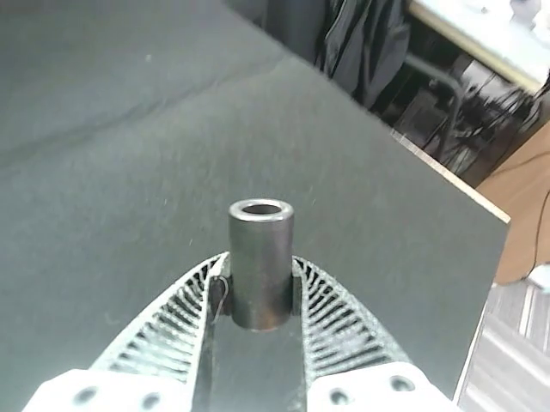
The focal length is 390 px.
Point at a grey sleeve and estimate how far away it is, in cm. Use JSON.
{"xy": [259, 249], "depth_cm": 11.6}
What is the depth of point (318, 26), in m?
0.527
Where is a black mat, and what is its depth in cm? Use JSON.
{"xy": [104, 172], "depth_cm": 27.1}
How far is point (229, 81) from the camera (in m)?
0.400
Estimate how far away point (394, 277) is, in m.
0.307
